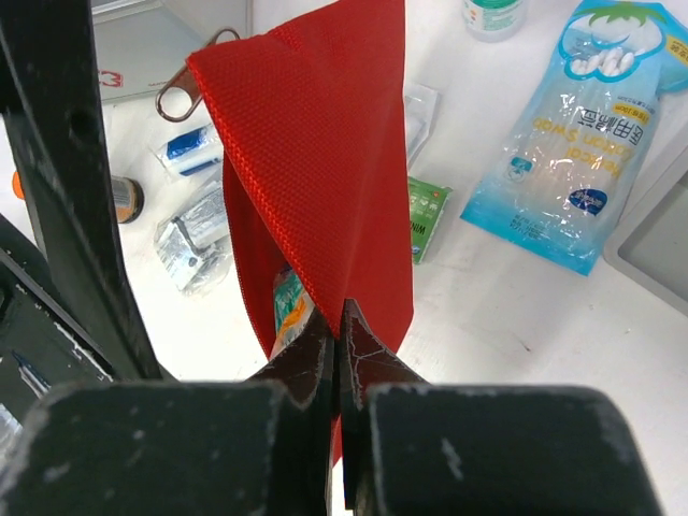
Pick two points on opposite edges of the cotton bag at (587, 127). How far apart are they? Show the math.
Real span: about 8.1 cm
Edge pixels: (533, 97), (643, 158)
Span in pixels = sqrt((643 - 533)^2 + (158 - 97)^2) = 126 px
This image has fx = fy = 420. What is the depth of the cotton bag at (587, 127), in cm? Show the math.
Distance = focal length * real span / span in pixels = 420 * 8.1 / 126 = 27.0 cm
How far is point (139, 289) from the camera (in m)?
0.401
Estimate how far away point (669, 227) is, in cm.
26.8
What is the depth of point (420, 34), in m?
0.323
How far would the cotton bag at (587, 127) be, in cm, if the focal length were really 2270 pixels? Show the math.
Distance = focal length * real span / span in pixels = 2270 * 8.1 / 126 = 145.9 cm
